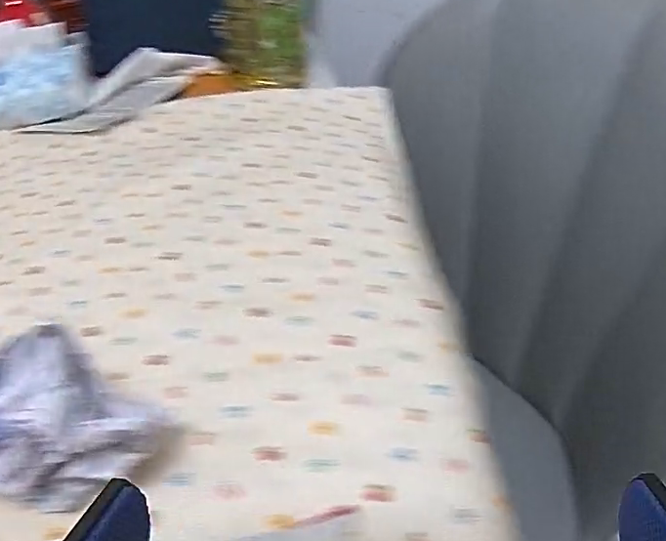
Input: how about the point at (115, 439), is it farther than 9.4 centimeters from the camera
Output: Yes.
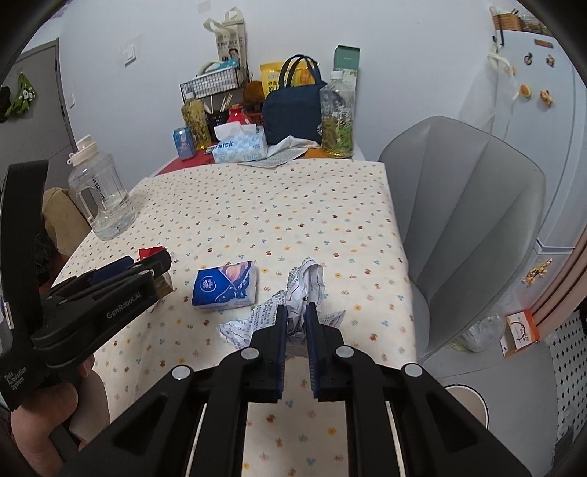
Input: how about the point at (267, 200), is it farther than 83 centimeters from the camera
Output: No.
